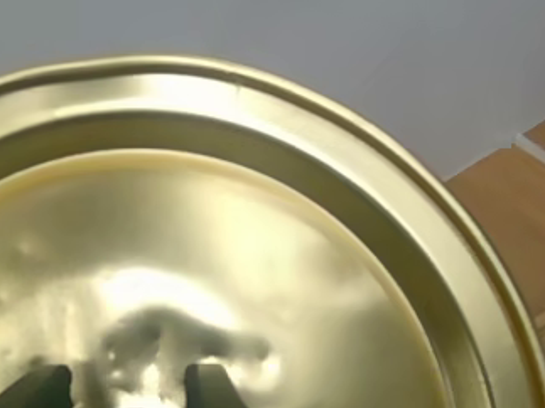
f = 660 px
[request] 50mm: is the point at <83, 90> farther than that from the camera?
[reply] yes
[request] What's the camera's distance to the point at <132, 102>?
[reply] 135mm
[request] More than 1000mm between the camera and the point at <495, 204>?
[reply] no
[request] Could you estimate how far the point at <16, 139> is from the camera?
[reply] 133mm
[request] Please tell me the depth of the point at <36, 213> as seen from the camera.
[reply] 138mm
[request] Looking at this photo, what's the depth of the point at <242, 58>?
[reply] 388mm
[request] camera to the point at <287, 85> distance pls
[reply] 138mm
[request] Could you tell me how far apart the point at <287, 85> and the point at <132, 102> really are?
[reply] 32mm
